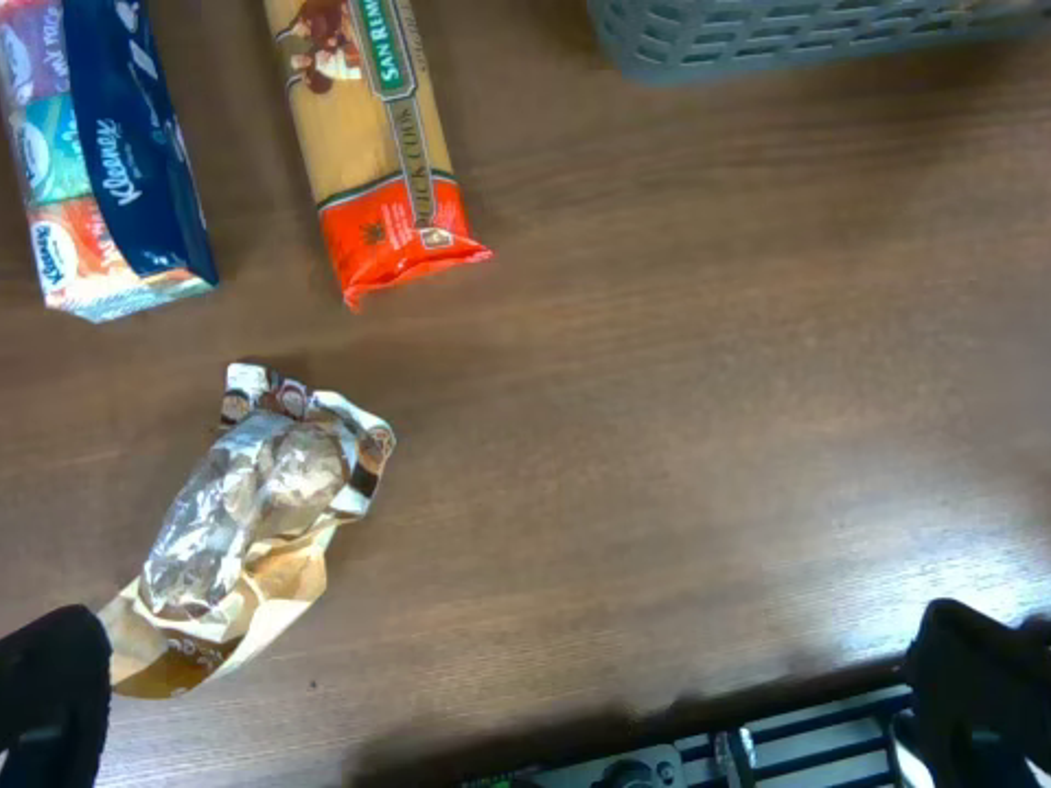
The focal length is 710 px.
**Question:** Making a two-panel strip of the wrapper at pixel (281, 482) and the packet at pixel (121, 250) arranged as they are in the photo, which panel goes on the right, the wrapper or the packet at pixel (121, 250)?
**Answer:** the wrapper

**Question:** To drag the wrapper toward the middle of the image, which side of it do you hold, right or left?
**Answer:** right

